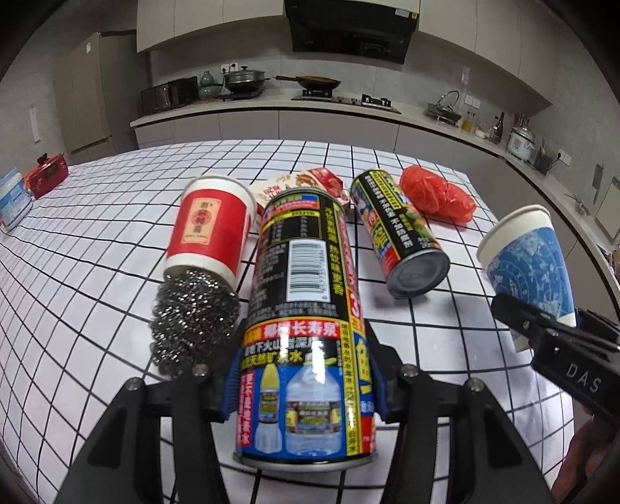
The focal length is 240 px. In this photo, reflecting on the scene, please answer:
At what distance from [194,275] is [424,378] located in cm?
12.4

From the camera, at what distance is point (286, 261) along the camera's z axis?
9.8cm

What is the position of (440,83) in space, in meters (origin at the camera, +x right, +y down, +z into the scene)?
(1.131, -1.488, 1.271)

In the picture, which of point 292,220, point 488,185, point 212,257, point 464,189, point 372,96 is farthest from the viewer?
point 372,96

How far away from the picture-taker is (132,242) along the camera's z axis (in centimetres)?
21.5

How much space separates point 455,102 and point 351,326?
2192 millimetres

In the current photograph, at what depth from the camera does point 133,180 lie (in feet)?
1.08

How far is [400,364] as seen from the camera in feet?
0.26

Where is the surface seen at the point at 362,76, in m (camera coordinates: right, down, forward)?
(0.478, -1.499, 1.409)

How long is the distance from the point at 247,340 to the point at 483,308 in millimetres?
206

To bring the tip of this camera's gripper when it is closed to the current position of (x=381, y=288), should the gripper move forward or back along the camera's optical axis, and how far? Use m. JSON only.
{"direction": "forward", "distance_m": 0.054}

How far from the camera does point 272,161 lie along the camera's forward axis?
0.35 meters

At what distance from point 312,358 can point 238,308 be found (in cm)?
7.9

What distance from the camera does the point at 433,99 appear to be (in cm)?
139.6

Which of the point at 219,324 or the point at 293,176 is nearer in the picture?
the point at 219,324

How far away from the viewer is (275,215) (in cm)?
12.0

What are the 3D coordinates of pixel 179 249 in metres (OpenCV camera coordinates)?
(-0.078, -0.010, 0.135)

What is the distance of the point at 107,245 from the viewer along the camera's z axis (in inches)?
8.29

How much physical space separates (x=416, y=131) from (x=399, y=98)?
1.923 feet

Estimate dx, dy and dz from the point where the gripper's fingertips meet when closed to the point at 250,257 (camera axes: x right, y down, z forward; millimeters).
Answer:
(-46, -41, 73)

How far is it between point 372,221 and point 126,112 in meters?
2.32

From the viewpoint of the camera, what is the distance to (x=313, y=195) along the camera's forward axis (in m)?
0.12

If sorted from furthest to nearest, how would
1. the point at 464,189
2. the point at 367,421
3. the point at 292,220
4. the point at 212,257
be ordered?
the point at 464,189, the point at 212,257, the point at 292,220, the point at 367,421

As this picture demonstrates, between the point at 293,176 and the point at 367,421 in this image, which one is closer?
the point at 367,421

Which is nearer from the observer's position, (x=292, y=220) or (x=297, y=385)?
(x=297, y=385)

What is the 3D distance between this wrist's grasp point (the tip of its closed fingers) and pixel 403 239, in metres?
0.09

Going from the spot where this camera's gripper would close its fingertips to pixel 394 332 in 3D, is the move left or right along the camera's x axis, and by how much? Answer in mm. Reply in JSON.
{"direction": "right", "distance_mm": 66}
